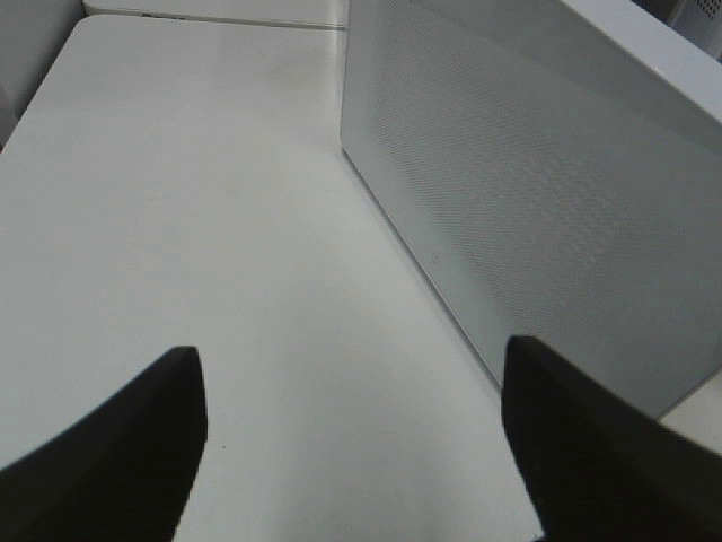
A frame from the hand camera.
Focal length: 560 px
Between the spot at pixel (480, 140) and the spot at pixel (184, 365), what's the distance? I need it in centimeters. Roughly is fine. ~26 centimeters
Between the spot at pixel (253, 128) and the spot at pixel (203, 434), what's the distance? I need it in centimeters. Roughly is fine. ~49 centimeters
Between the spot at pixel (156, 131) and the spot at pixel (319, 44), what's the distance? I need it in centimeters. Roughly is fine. ~24 centimeters
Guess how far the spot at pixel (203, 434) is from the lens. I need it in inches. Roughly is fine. ~5 inches
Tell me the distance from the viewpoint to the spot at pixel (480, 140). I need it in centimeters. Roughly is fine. ~33 centimeters
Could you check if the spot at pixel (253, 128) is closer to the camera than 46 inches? Yes
